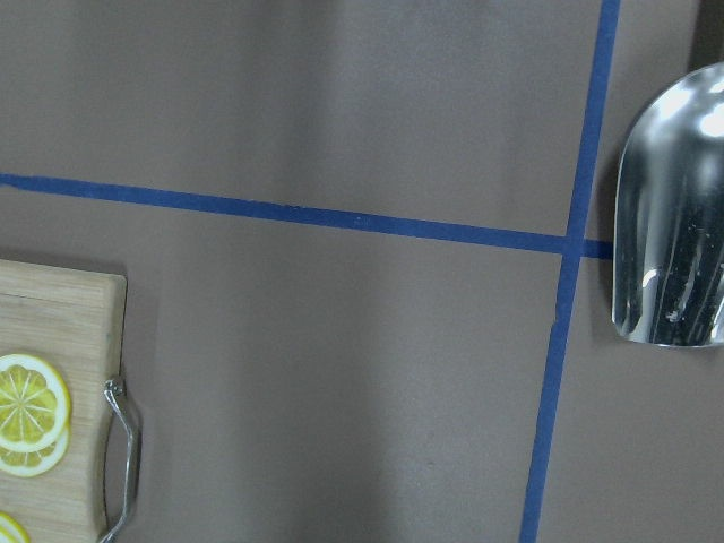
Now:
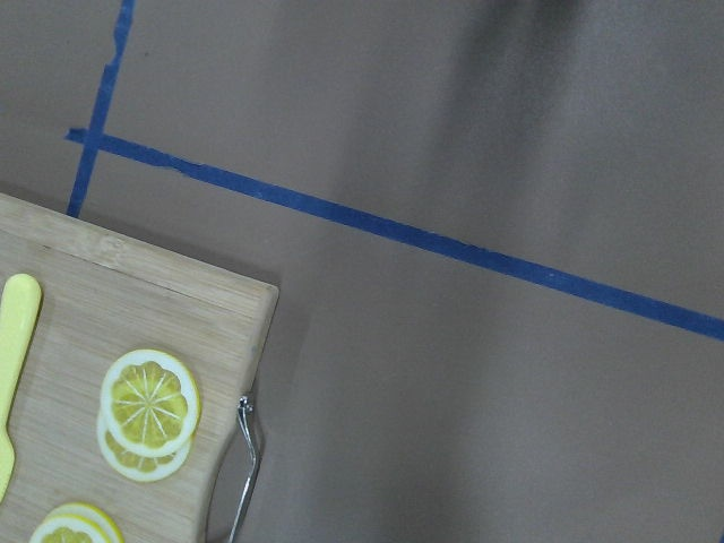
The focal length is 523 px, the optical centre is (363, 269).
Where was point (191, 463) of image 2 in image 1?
[72, 449]
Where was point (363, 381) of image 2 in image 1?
[218, 345]
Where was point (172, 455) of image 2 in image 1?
[52, 446]
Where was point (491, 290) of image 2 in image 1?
[311, 241]
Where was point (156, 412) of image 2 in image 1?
[29, 410]
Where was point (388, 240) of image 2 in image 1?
[214, 214]
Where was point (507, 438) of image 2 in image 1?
[349, 368]
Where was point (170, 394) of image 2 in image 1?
[38, 391]
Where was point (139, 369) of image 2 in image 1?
[6, 374]
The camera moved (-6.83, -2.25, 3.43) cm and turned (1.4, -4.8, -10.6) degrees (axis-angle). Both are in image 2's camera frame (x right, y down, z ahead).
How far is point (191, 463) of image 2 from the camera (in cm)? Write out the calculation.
Match in image 1: (72, 449)
Lens distortion: small
Corrected for the turn = (72, 449) rotated by (-1.4, 4.8, 10.6) degrees = (97, 404)
Shift in x = 97 − 191 = -94 px
Pixels from centre = 97 − 363 = -266 px
Depth = (focal length × move right − pixels from centre × move ahead) ÷ shift = (523 × (-6.83) − (-266) × 3.43) ÷ (-94) = (-3572.09 − (-912.38)) ÷ (-94) = -2659.71 ÷ (-94) = 28.3 cm
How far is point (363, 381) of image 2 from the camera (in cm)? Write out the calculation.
Match in image 1: (218, 345)
Lens distortion: small
Corrected for the turn = (218, 345) rotated by (-1.4, 4.8, 10.6) degrees = (251, 333)
Shift in x = 251 − 363 = -112 px
Pixels from centre = 251 − 363 = -112 px
Depth = (focal length × move right − pixels from centre × move ahead) ÷ shift = (523 × (-6.83) − (-112) × 3.43) ÷ (-112) = (-3572.09 − (-384.16)) ÷ (-112) = -3187.93 ÷ (-112) = 28.5 cm
